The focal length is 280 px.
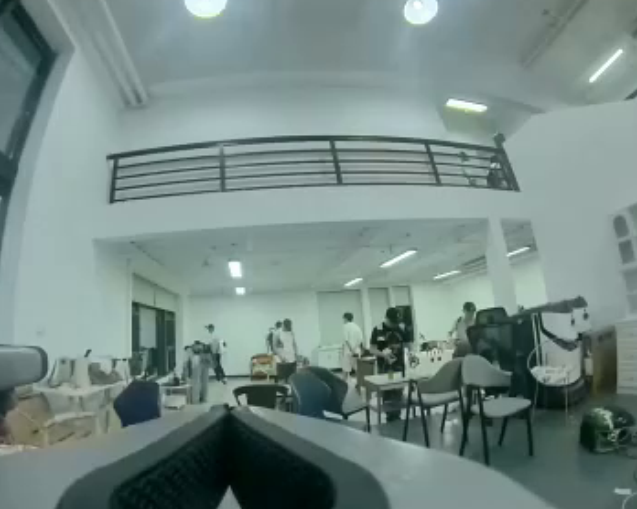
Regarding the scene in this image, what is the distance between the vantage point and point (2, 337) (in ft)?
4.217

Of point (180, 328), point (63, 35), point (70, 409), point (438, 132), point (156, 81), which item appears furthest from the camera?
point (180, 328)

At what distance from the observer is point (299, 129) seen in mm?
4339

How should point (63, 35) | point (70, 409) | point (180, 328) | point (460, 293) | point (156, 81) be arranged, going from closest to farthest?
point (70, 409), point (63, 35), point (156, 81), point (180, 328), point (460, 293)

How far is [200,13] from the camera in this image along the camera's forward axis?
9.799 feet

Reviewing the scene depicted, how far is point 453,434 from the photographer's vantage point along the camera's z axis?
2.649 meters

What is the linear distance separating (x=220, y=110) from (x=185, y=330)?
5.056m

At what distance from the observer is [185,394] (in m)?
4.904

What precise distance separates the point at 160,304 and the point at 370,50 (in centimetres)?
700.2

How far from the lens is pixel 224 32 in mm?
3461

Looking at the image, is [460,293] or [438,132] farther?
[460,293]

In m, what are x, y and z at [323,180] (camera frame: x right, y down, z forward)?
(0.092, -1.086, 4.102)

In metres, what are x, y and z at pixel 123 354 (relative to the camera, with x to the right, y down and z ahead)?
(-2.968, 1.607, 3.413)

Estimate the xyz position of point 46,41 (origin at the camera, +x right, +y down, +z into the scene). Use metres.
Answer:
(-3.271, -3.019, 1.949)

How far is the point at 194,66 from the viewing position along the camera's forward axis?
12.478ft

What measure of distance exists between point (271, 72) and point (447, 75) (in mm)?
3688

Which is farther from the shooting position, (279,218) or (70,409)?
(279,218)

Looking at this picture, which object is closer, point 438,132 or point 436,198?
point 436,198

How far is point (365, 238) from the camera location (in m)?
5.363

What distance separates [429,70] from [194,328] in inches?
306.12

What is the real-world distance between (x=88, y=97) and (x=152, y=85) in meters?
1.318

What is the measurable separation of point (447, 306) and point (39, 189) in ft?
30.193

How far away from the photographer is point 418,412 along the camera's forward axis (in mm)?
3727
